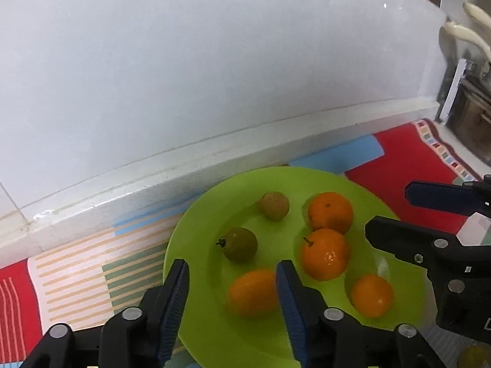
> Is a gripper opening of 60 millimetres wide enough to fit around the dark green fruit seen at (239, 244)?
Yep
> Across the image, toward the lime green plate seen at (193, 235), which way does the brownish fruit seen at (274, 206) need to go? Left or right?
left
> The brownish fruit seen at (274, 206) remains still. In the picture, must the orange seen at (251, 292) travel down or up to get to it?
up
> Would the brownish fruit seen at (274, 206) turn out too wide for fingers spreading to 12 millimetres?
Yep
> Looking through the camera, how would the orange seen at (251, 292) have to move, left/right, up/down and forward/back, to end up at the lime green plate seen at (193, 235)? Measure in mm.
left: 44, then up: 32, then forward: 46
